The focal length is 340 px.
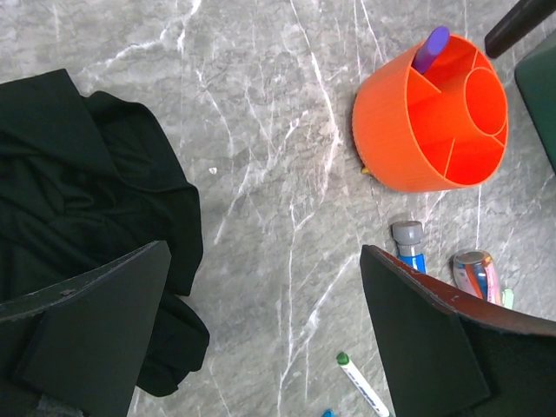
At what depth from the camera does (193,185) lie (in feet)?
0.943

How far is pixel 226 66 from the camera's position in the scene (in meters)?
0.322

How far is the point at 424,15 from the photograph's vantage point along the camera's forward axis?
449 mm

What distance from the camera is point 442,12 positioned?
0.465 metres

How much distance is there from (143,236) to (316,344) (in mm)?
204

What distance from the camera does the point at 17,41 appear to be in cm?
25.1

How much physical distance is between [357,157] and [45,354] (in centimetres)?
35.5

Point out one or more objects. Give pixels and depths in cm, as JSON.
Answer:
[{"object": "purple marker", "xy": [432, 48], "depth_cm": 27.2}, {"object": "black cloth", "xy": [79, 174], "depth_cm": 23.5}]

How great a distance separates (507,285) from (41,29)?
62.4 centimetres

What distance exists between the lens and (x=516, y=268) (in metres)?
0.507

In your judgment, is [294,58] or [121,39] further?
[294,58]

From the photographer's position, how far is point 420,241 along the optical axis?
0.388m

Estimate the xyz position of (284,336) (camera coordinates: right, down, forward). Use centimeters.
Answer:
(0.8, 12.4, 33.4)

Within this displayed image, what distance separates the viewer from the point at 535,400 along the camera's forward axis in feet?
0.176

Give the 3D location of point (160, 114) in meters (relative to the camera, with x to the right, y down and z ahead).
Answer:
(-0.101, -0.084, 0.293)

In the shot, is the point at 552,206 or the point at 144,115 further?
the point at 552,206

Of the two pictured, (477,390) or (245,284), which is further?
(245,284)

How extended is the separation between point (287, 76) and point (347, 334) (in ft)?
0.920
